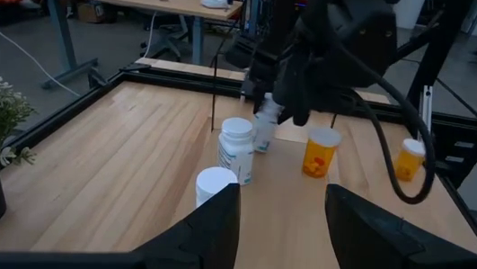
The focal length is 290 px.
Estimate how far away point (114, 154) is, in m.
0.496
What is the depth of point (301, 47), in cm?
32.1
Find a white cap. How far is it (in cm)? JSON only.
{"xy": [414, 147], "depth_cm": 51.2}
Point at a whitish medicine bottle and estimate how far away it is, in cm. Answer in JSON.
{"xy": [234, 141], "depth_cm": 35.6}
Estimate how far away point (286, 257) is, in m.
0.323
